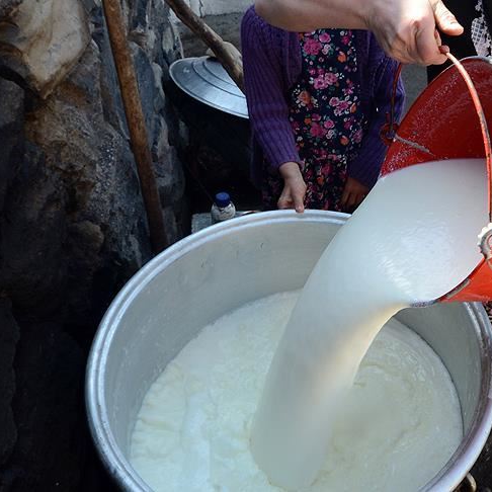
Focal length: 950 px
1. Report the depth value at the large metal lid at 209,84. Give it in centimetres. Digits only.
356
